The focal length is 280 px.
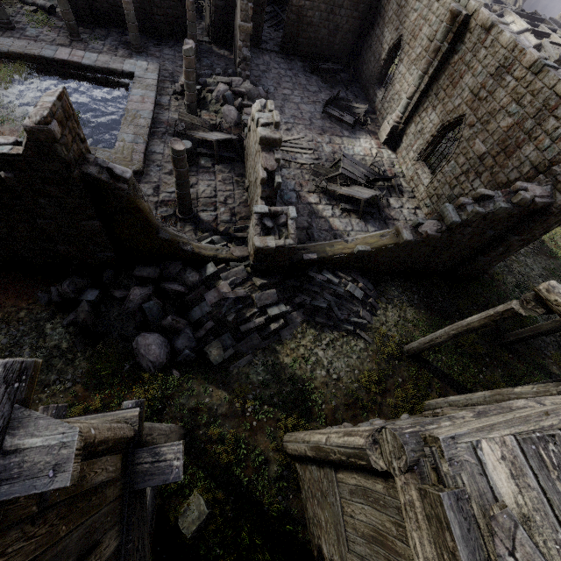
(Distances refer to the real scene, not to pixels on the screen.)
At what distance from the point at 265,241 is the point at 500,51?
12393mm

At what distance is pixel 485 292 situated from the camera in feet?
44.0

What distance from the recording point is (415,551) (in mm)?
3305

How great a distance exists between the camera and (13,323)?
825 cm

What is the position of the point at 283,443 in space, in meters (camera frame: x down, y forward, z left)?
(4.52, 7.79, -0.09)

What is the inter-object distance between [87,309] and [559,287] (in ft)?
39.1

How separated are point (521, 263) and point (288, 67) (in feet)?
66.1

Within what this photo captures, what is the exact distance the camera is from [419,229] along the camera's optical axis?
34.8 feet

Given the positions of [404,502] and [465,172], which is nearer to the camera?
[404,502]

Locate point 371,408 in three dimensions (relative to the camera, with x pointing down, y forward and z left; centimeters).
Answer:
(417, 917, -297)

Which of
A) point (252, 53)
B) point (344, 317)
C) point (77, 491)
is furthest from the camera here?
point (252, 53)

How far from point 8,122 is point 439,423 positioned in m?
19.6

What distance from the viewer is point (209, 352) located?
871 centimetres

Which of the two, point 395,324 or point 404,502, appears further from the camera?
point 395,324

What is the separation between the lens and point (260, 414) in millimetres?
8297

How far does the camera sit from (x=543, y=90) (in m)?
9.77

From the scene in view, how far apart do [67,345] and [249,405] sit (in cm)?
561

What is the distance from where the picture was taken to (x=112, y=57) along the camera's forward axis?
16.5 meters

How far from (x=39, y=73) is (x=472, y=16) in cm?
2179

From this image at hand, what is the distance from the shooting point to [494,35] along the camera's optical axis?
11.4 m

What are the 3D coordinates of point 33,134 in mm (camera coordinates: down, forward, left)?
(-2728, 5242, 4611)

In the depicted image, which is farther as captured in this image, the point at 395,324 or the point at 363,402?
the point at 395,324

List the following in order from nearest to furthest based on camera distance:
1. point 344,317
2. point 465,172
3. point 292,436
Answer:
1. point 292,436
2. point 344,317
3. point 465,172
